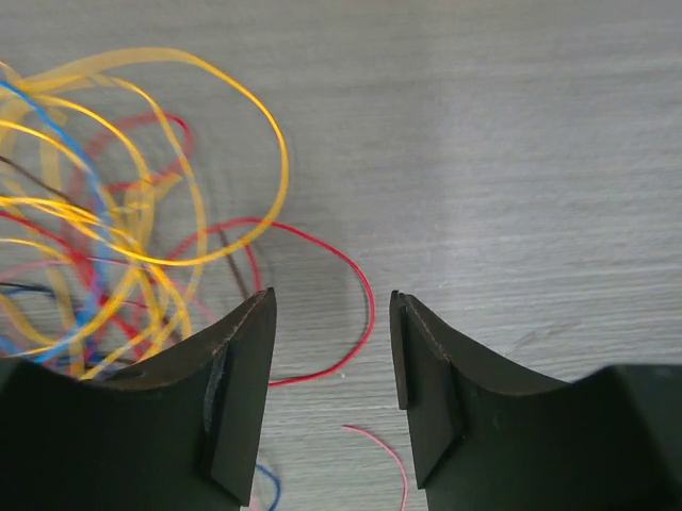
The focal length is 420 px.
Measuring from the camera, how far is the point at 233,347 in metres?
0.093

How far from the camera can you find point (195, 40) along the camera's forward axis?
199mm

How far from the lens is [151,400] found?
54mm

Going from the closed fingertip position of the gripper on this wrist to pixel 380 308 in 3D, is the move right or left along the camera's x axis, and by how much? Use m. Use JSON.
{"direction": "right", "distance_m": 0.023}

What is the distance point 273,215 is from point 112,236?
81 mm

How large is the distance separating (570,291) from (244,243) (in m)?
0.172

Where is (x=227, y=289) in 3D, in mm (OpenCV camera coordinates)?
(-58, 17, 212)

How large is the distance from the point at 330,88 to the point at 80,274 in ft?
0.509

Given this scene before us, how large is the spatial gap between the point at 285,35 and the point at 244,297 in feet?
0.428

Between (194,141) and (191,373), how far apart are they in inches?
6.17

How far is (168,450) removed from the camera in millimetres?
61

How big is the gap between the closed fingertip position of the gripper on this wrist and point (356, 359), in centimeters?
7.9

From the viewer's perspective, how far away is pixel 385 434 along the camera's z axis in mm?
223

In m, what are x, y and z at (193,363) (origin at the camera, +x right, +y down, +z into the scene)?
(-0.030, 0.022, 0.082)

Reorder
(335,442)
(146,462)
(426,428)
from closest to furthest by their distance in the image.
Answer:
(146,462)
(426,428)
(335,442)

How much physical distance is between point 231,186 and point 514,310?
0.521 feet

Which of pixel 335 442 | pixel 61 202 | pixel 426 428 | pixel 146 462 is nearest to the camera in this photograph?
pixel 146 462

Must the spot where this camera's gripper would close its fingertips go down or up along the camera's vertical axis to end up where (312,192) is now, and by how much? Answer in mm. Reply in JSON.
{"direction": "up", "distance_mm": 49}

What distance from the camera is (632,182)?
214 millimetres

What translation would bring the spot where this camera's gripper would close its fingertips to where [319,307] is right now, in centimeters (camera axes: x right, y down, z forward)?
(-0.9, 0.9, 6.5)

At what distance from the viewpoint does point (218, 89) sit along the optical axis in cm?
20.2

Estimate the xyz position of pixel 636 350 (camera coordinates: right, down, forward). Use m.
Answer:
(0.159, 0.052, 0.224)

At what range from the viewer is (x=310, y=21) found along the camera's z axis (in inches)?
7.88

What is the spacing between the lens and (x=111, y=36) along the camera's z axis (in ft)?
0.648

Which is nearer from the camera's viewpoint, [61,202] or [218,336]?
[218,336]

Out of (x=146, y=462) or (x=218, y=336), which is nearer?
(x=146, y=462)

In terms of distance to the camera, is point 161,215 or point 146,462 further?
point 161,215
